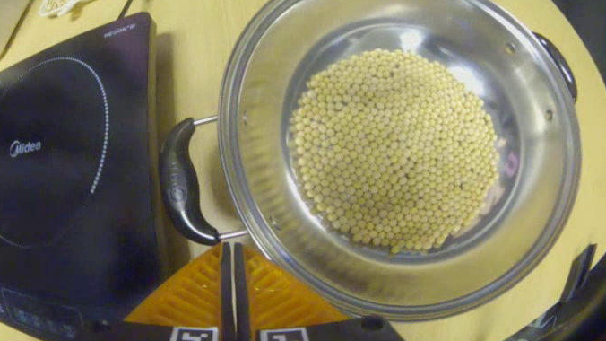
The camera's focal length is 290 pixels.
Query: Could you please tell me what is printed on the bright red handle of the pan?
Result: The handle is black, not red.
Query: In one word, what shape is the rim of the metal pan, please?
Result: Round
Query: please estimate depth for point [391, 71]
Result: 24.3 centimetres
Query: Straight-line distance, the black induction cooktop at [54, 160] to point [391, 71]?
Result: 30.3 centimetres
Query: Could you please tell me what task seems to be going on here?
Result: Preparing to cook dried beans
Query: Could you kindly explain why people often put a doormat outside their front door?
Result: A doormat lets people wipe dirt and water off their shoes before going inside.
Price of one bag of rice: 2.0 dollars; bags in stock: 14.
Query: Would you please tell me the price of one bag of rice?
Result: One bag of rice costs 2.0 dollars.
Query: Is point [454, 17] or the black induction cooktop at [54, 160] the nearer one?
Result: the black induction cooktop at [54, 160]
